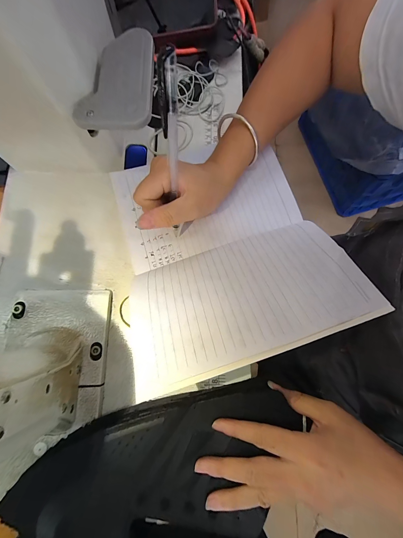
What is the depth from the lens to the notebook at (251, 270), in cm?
24.3
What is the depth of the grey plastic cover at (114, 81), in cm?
22.2
